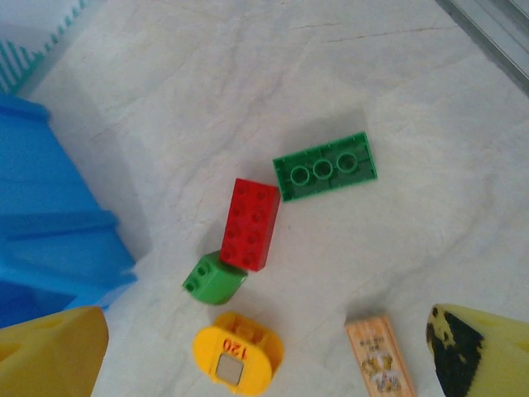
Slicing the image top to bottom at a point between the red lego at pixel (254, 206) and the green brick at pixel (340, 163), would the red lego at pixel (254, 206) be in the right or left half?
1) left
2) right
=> 1
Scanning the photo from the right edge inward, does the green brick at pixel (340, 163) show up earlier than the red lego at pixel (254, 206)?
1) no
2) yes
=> 2
